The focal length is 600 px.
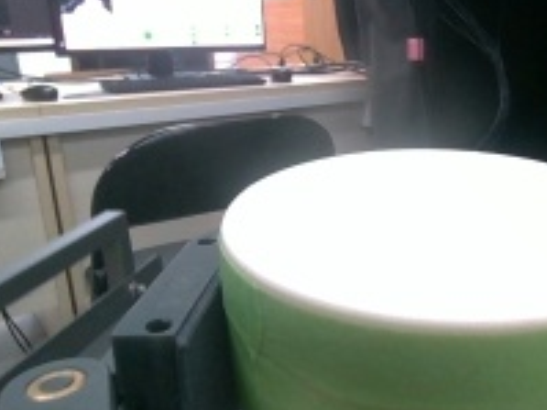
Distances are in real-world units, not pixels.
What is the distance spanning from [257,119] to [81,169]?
65.0 centimetres

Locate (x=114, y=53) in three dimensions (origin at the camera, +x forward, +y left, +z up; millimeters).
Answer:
(1799, 441, 427)

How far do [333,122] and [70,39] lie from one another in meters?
0.766

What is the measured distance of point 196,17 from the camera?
1.862 meters

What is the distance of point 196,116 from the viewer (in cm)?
165.5

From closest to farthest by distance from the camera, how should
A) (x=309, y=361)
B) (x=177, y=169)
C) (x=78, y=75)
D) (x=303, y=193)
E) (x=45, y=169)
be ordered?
(x=309, y=361)
(x=303, y=193)
(x=177, y=169)
(x=45, y=169)
(x=78, y=75)

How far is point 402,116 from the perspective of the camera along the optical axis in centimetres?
155.2

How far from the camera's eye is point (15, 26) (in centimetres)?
168.4

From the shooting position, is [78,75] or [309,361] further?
[78,75]

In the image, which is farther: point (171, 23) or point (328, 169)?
point (171, 23)

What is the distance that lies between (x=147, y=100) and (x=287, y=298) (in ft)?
5.170

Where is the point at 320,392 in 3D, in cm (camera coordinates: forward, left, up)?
(6.5, -0.5, -2.1)

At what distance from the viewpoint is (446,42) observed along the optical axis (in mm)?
1571

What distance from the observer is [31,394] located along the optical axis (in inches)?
2.75

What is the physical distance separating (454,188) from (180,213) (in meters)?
1.005

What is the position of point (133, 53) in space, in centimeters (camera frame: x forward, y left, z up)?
(182.0, 39.3, 43.4)

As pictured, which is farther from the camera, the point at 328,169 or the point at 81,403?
the point at 328,169

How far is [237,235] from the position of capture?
78 millimetres

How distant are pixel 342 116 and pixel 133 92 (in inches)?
24.21

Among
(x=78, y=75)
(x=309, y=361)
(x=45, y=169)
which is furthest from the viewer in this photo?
(x=78, y=75)

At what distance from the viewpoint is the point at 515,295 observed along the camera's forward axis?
0.060m

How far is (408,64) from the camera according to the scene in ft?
5.009

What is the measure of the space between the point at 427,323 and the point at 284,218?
0.029 meters
